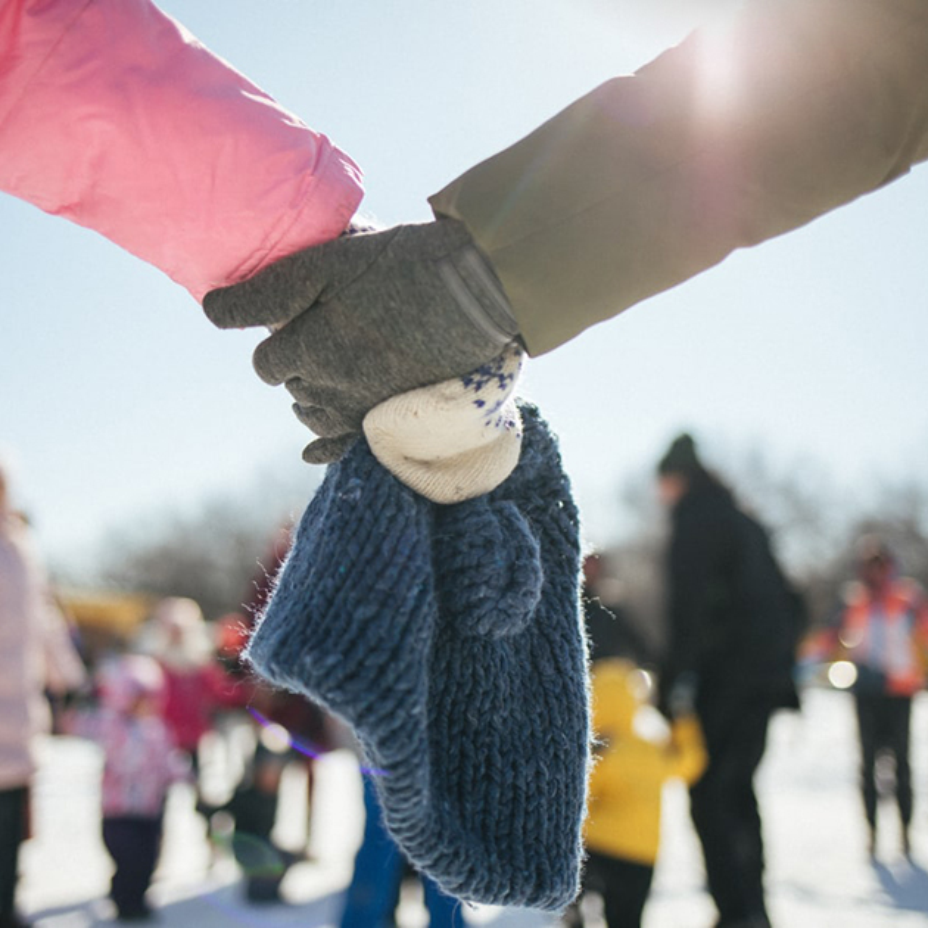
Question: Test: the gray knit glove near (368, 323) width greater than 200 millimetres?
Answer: no

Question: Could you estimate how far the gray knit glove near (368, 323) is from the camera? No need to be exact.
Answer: 72 centimetres

